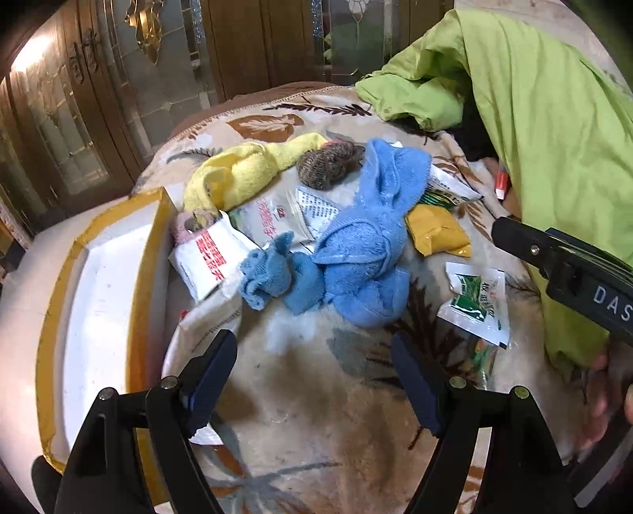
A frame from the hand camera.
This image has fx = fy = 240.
1. Estimate the distance from the camera to the spot at pixel 166,314.
185mm.
2. Which lies at the greater depth: the spot at pixel 264,206 or the spot at pixel 305,446?
The spot at pixel 264,206.
3. Please estimate how far the spot at pixel 264,206 lies from the spot at pixel 305,446.
197mm.
4. Is the spot at pixel 227,155 or is the spot at pixel 374,182 the farther one from the camera?
The spot at pixel 227,155.
5. what depth is the spot at pixel 255,209 at
213mm.
6. Could you estimate how far the spot at pixel 289,271 is from the camera?
163mm.
7. How long would a straight line from the spot at pixel 374,182 to the spot at pixel 289,271 be?
98mm.
